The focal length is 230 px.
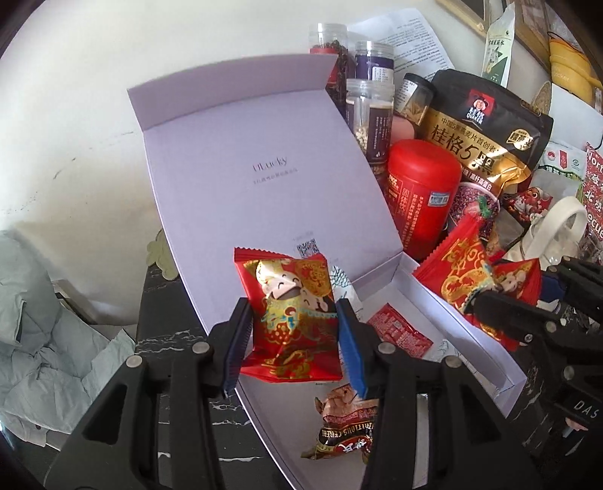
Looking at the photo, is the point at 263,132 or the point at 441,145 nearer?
the point at 263,132

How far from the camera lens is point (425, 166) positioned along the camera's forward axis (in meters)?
0.219

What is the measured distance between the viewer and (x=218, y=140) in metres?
0.202

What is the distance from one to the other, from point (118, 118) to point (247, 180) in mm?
302

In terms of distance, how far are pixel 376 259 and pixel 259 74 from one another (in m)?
0.230

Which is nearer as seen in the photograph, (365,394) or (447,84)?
(365,394)

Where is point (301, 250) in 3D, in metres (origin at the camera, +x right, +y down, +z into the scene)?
(0.007, 0.008, 0.208)

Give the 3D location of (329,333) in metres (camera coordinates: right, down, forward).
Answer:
(0.017, 0.044, 0.103)

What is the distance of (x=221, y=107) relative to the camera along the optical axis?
20.8 cm

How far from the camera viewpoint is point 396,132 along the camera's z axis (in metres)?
0.275

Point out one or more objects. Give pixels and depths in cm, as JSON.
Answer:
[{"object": "red snack packet", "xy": [294, 320], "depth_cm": 9.6}, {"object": "brown wrapped candy", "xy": [346, 425], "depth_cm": 12.9}, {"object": "small red sachet", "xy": [399, 335], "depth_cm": 22.3}, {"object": "lilac gift box", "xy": [459, 325], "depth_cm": 19.2}]

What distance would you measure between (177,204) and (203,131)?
0.259 ft

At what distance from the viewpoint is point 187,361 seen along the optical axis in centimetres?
6.6

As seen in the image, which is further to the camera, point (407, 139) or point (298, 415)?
point (407, 139)

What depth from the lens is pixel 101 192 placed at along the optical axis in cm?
33.4

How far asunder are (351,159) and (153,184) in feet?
0.674

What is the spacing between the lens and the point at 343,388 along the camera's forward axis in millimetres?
169

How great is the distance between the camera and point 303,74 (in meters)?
0.214
